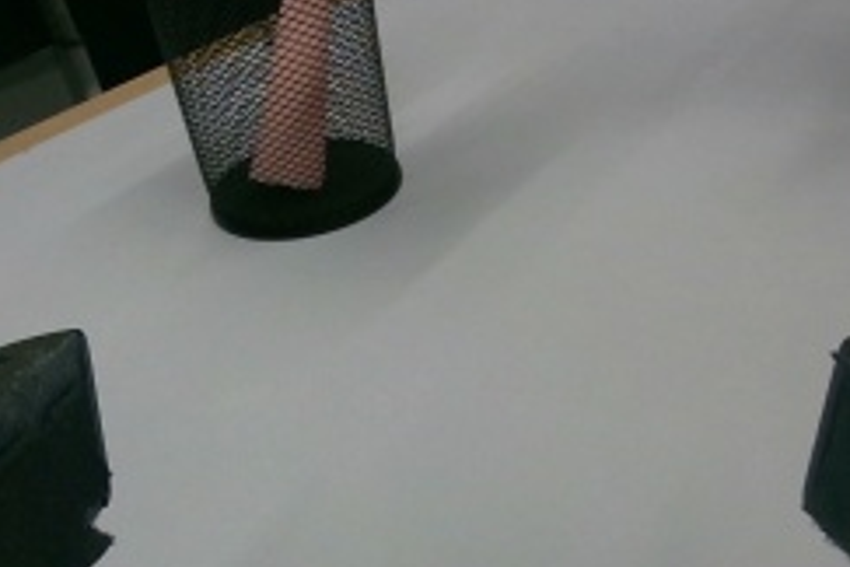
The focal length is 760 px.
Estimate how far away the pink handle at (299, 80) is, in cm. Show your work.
True size ≈ 2.0 cm
Edge pixels: (272, 77), (328, 84)
Size in the image = √((328 − 272)² + (84 − 77)²) = 56 px
Depth = focal length × true size ÷ size in the image = 760 × 2.0 ÷ 56 = 27.1 cm
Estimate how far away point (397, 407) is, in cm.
21.8
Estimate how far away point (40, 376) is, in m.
0.08
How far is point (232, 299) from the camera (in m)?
0.27
